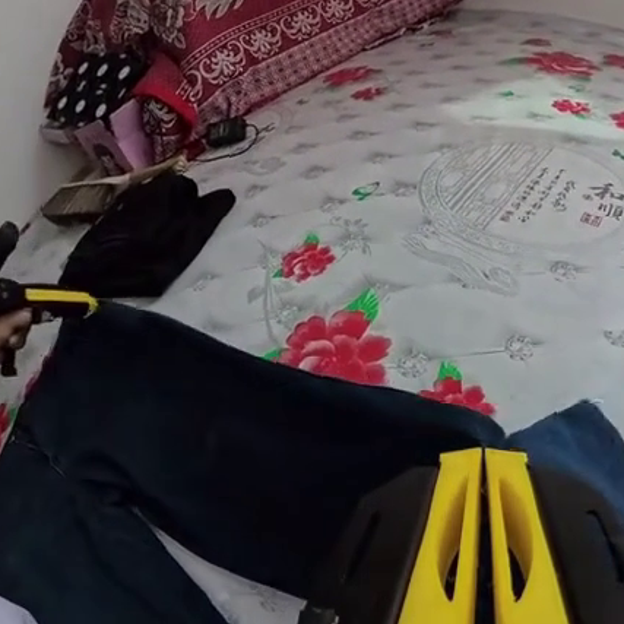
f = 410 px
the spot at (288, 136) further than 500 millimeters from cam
yes

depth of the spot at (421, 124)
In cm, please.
98.4

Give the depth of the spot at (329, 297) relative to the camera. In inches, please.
26.6

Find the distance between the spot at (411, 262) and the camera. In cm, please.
66.7

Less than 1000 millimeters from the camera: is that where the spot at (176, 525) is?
yes

